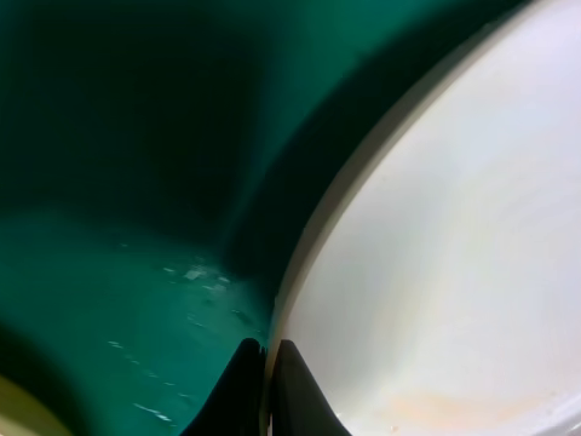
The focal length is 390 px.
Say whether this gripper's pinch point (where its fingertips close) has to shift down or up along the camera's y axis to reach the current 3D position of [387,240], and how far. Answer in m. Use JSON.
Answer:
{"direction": "up", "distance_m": 0.029}

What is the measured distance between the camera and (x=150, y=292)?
0.104 m

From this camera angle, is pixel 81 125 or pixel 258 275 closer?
pixel 81 125

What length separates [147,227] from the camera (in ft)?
0.310

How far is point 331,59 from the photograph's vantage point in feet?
0.280

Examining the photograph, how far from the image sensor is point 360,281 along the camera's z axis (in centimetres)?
8.7

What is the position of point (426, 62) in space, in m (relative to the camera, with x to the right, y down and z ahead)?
(0.027, -0.031, 0.080)

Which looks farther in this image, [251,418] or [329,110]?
[329,110]

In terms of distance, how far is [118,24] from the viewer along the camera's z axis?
7.3cm

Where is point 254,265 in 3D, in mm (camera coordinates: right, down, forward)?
(-10, 13, 106)

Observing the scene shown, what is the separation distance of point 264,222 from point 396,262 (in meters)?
0.034

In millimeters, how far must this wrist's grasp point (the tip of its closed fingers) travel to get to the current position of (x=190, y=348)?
32

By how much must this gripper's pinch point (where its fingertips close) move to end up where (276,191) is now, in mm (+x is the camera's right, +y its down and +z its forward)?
(3, -40, 2)

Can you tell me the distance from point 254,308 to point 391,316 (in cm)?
3.9

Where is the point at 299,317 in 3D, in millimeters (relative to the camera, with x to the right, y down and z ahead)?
(2, 23, 91)

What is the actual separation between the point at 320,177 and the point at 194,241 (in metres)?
0.036

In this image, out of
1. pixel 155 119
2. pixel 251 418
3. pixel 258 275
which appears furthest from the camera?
pixel 258 275

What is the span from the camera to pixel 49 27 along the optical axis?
0.233 feet

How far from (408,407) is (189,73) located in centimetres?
10.2

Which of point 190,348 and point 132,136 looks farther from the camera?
point 190,348

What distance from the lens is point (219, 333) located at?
11.5 cm

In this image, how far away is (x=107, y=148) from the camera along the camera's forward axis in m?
0.084

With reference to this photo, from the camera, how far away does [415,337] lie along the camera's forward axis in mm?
97

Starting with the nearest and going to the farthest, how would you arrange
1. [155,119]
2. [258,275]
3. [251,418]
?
[251,418] → [155,119] → [258,275]

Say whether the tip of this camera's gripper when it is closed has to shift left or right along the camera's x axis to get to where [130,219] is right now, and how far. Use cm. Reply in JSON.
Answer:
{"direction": "left", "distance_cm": 3.2}

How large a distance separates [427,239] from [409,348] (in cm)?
3.1

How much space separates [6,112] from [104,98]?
0.065 ft
